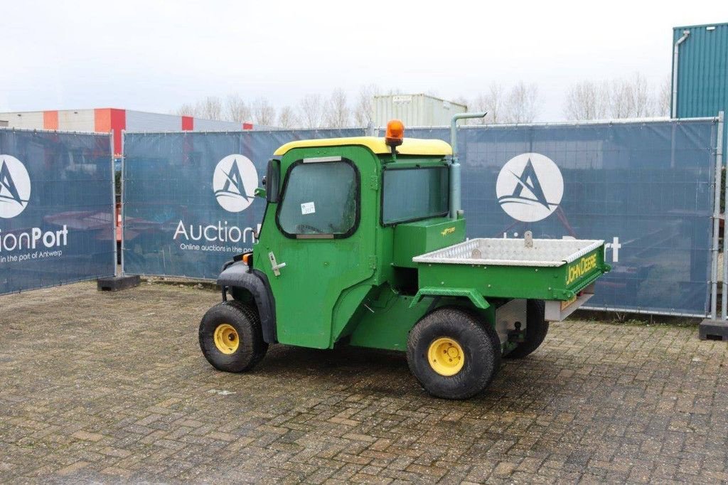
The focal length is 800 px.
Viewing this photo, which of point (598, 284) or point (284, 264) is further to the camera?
point (598, 284)

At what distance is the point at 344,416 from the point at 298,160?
2234mm

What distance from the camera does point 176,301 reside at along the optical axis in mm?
11297

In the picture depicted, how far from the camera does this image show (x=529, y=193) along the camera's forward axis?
32.3 ft

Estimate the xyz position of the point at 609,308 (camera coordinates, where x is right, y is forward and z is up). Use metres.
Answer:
(2.94, 9.52, -0.79)

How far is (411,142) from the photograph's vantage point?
23.6ft

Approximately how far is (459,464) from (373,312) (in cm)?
204

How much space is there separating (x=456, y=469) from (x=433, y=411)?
3.79ft

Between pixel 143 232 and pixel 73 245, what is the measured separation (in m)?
1.18

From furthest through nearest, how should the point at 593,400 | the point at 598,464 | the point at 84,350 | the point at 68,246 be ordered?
the point at 68,246
the point at 84,350
the point at 593,400
the point at 598,464

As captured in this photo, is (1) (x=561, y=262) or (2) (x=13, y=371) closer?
(1) (x=561, y=262)

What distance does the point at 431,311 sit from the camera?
21.2 ft

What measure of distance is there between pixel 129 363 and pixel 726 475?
17.6 ft

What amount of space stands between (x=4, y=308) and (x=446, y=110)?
11487 millimetres

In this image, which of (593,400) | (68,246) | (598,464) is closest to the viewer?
(598,464)

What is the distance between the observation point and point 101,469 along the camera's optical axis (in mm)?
5094

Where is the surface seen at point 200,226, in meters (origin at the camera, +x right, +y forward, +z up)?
(-2.44, 11.87, 0.24)

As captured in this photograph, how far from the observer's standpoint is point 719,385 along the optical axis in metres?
6.86

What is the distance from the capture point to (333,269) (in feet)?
22.2

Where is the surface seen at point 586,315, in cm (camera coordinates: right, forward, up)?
(275, 984, -90)

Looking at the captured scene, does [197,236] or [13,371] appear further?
[197,236]

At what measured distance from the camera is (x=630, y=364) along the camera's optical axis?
25.0ft

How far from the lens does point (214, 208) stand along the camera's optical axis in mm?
11742
